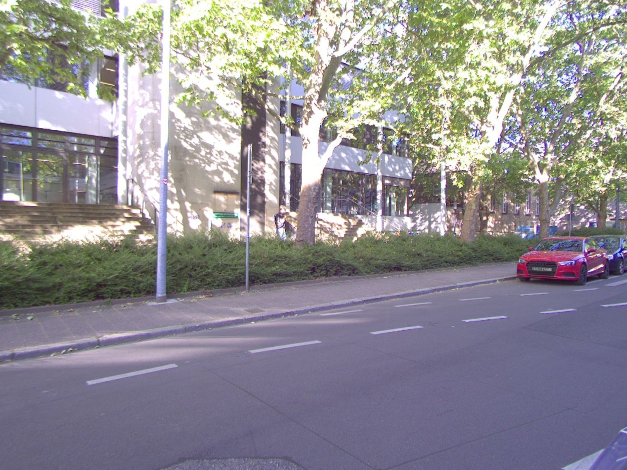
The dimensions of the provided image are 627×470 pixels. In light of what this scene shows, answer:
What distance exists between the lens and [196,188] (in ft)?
55.9

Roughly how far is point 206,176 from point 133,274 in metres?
9.82

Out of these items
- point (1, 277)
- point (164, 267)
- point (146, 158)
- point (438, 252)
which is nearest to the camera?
point (1, 277)

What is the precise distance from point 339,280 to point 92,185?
48.3 feet

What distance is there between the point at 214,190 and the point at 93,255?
373 inches

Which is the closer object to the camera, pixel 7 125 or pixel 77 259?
pixel 77 259

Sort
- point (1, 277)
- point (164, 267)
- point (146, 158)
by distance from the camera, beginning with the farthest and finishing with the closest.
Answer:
point (146, 158)
point (164, 267)
point (1, 277)

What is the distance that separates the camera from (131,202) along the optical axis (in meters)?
16.3

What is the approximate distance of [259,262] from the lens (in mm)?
10044

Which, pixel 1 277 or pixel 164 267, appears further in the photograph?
pixel 164 267

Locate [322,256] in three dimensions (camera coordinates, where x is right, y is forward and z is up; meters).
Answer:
(0.24, 11.19, -0.56)

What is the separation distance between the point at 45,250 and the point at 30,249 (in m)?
0.25

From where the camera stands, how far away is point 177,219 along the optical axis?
54.4 feet

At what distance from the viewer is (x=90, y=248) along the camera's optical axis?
8.40m

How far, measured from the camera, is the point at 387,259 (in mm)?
12846

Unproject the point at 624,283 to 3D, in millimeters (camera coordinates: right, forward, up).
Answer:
(9006, 12141, -1339)

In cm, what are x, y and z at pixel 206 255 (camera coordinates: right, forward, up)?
(-250, 956, -45)

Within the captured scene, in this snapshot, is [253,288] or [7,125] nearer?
[253,288]

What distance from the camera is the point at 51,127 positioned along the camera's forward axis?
693 inches

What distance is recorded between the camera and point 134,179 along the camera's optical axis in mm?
16662

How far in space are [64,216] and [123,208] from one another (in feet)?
7.28

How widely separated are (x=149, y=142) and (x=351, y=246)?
9205 mm

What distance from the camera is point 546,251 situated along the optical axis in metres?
12.9
